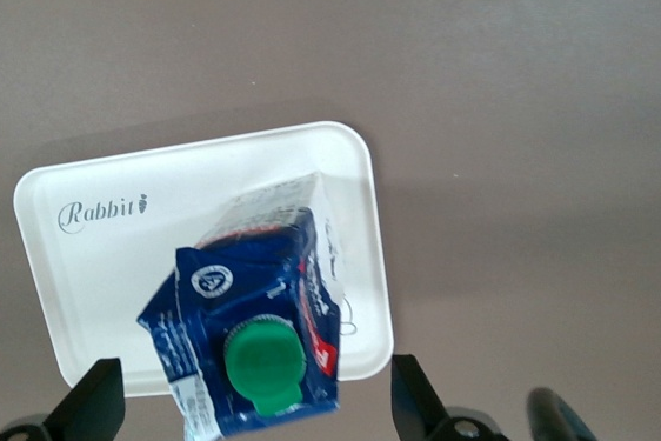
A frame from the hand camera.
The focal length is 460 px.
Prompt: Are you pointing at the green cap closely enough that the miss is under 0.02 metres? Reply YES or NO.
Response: YES

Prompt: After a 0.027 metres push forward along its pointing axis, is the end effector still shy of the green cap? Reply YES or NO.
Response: NO

